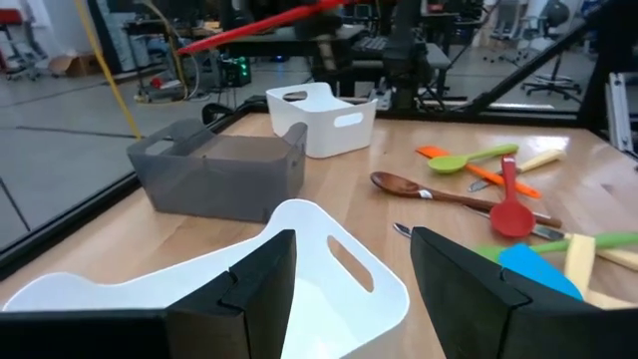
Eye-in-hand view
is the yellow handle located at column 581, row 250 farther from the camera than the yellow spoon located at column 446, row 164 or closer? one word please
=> closer
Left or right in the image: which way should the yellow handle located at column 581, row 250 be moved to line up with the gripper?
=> left
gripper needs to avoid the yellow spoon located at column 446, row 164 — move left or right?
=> left
